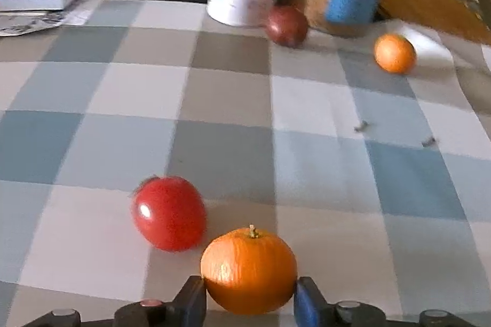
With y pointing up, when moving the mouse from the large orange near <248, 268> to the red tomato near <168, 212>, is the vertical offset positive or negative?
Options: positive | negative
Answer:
positive
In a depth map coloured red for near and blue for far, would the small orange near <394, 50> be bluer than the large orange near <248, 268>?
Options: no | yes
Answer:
yes
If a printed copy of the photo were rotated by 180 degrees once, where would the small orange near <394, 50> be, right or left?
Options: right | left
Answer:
left
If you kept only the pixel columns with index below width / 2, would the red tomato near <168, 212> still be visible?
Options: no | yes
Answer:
yes
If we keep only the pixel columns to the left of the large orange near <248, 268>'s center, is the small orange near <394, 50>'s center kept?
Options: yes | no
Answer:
no
